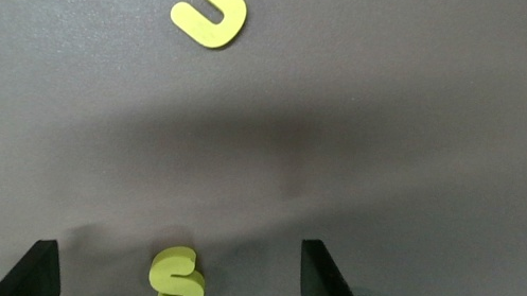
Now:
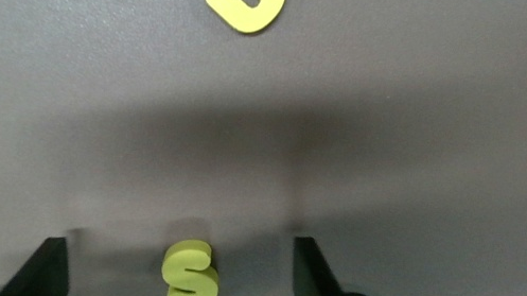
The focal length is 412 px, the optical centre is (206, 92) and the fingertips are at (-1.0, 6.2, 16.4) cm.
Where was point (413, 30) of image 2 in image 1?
[371, 34]
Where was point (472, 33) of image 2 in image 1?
[427, 33]
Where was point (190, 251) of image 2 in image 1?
[174, 257]
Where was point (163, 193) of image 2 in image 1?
[147, 203]
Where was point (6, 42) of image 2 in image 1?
out of view
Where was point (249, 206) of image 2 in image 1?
[230, 211]
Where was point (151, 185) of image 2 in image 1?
[134, 196]
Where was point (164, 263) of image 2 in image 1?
[151, 270]
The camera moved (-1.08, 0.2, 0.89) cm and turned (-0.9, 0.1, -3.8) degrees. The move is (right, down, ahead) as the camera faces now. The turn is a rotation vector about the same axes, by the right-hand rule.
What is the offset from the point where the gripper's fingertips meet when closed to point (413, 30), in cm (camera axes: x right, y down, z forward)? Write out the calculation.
Match in image 1: (371, 34)
Lens distortion: small
Without the rotation = (371, 34) rotated by (0.9, -0.1, 3.8) degrees = (374, 39)
Shift in x = 374 - 413 = -39 px
Pixels from centre = 374 - 206 = 168 px
Depth = (focal length * move right - pixels from centre * move ahead) / shift = (412 * (-1.08) - 168 * 0.89) / (-39) = (-444.96 - 149.52) / (-39) = -594.48 / (-39) = 15.2 cm
Right of the camera = (x - centre x) * depth / focal length = (413 - 206) * 15.2 / 412 = 7.6 cm
Down from the camera = (y - centre y) * depth / focal length = (30 - 92) * 15.2 / 412 = -2.3 cm
From the fingertips = (right, down, depth) - fingertips = (7.6, -2.3, 15.2) - (-1.0, 6.2, 16.4) = (8.6, -8.5, -1.2) cm
Between the fingers? no
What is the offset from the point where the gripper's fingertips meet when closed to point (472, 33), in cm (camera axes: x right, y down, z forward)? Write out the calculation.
Match in image 1: (427, 33)
Lens distortion: small
Without the rotation = (427, 33) rotated by (0.9, -0.1, 3.8) degrees = (430, 41)
Shift in x = 430 - 472 = -42 px
Pixels from centre = 430 - 206 = 224 px
Depth = (focal length * move right - pixels from centre * move ahead) / shift = (412 * (-1.08) - 224 * 0.89) / (-42) = (-444.96 - 199.36) / (-42) = -644.32 / (-42) = 15.3 cm
Right of the camera = (x - centre x) * depth / focal length = (472 - 206) * 15.3 / 412 = 9.9 cm
Down from the camera = (y - centre y) * depth / focal length = (33 - 92) * 15.3 / 412 = -2.2 cm
From the fingertips = (right, down, depth) - fingertips = (9.9, -2.2, 15.3) - (-1.0, 6.2, 16.4) = (10.9, -8.4, -1.1) cm
Between the fingers? no
